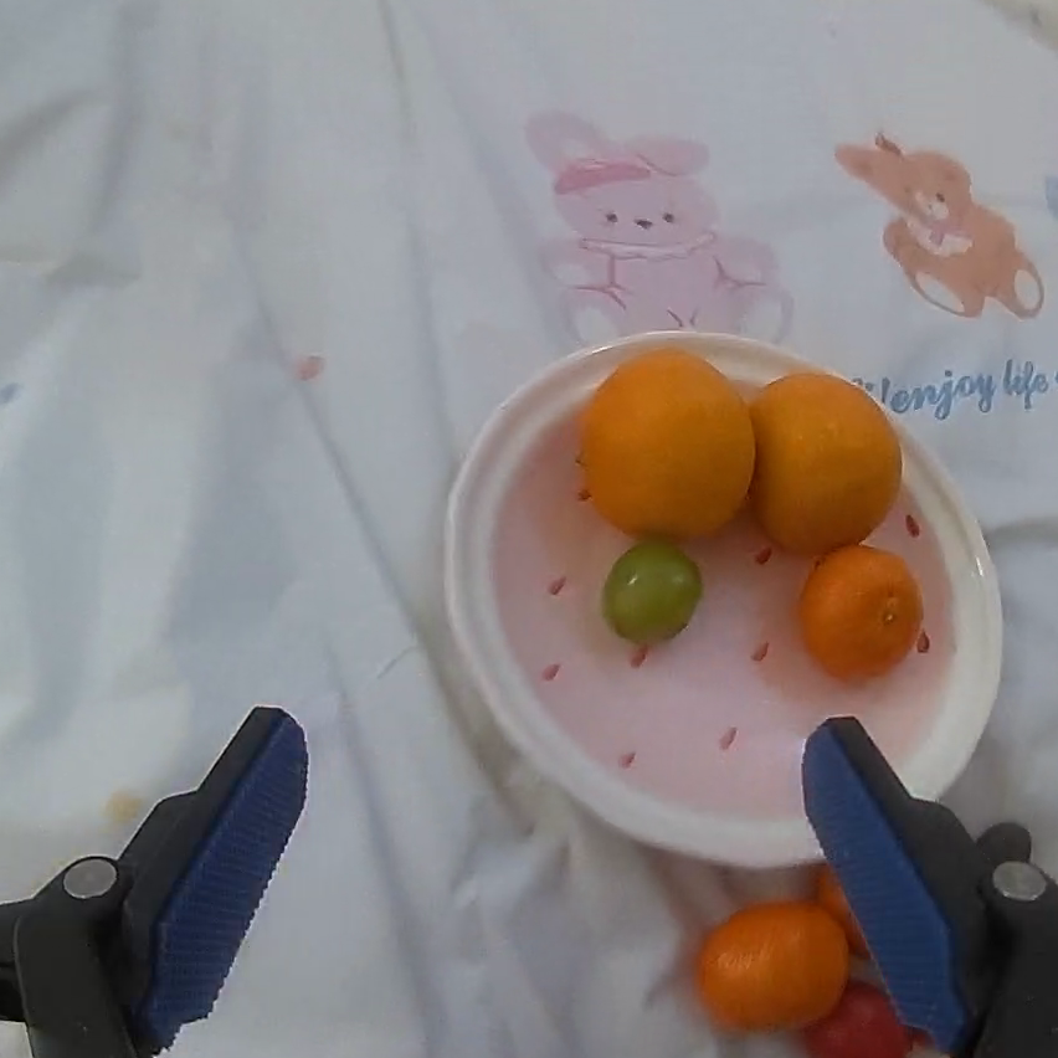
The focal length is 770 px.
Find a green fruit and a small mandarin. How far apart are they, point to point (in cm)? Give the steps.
Green fruit: at (651, 590), depth ≈ 23.7 cm
Small mandarin: at (862, 611), depth ≈ 23.1 cm
Offset across the image ≈ 6.9 cm
Depth offset = 23.7 - 23.1 = 0.6 cm
Total distance = sqrt(offset across the image^2 + depth offset^2) = sqrt(6.9^2 + 0.6^2) = 6.9 cm
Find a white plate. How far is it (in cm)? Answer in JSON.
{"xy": [965, 683], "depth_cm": 23.5}
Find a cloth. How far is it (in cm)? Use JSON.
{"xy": [201, 373], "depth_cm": 26.6}
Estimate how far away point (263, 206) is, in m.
0.310
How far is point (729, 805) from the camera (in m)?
0.217
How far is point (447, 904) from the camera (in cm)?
19.6
